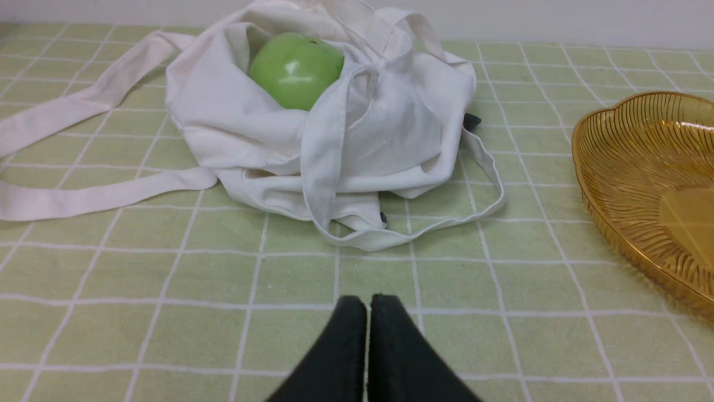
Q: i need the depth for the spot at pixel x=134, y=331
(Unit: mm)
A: Its depth is about 255 mm.
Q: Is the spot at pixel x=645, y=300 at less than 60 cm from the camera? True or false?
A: True
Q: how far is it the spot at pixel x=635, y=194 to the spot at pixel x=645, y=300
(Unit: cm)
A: Straight line: 10.0 cm.
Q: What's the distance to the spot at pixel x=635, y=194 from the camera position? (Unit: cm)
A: It's roughly 36.5 cm from the lens.
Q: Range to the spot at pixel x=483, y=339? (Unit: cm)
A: I'd say 26.7 cm.
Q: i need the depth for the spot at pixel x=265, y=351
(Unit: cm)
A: 25.2 cm or so.
